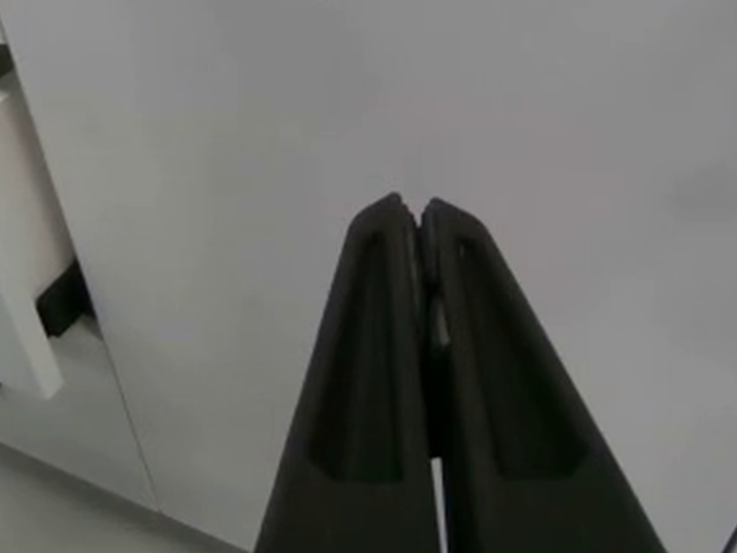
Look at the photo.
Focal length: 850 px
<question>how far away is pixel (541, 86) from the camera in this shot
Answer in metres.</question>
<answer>0.291</answer>
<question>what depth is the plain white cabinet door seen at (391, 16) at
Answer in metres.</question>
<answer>0.296</answer>
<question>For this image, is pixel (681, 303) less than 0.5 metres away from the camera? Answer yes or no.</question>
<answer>Yes</answer>
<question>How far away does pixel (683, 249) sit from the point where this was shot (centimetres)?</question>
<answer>31.5</answer>
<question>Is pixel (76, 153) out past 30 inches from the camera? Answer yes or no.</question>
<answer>No</answer>
